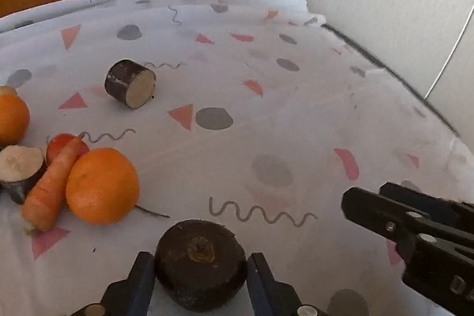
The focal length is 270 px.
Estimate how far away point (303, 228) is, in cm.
15.8
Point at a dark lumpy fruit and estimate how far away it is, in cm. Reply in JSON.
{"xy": [200, 261], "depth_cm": 10.7}
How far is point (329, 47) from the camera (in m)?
0.38
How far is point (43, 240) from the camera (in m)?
0.13
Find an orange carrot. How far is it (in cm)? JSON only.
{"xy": [42, 205], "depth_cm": 12.5}
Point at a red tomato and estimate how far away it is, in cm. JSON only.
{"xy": [59, 141], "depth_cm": 14.8}
